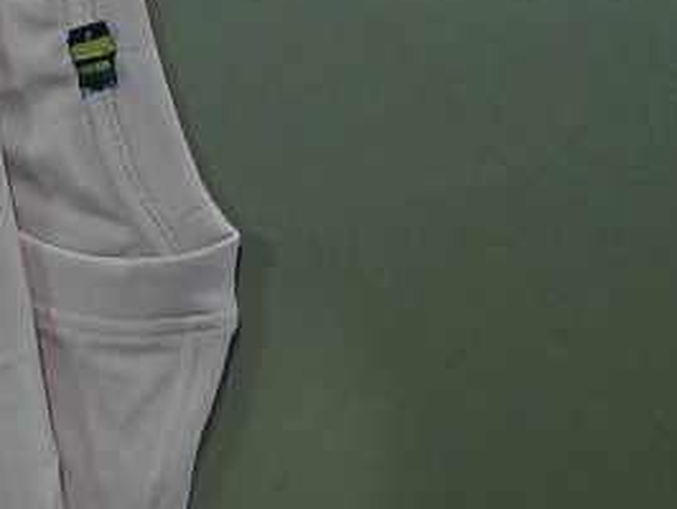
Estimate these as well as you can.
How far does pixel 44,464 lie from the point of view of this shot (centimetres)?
Approximately 31.9 centimetres
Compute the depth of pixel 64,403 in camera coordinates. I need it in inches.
Approximately 12.6 inches
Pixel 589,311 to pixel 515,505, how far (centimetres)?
Approximately 5.0 centimetres
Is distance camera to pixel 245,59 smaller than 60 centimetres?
Yep
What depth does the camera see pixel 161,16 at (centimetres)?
Approximately 31.3 centimetres
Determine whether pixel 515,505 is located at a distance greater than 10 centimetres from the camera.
Yep
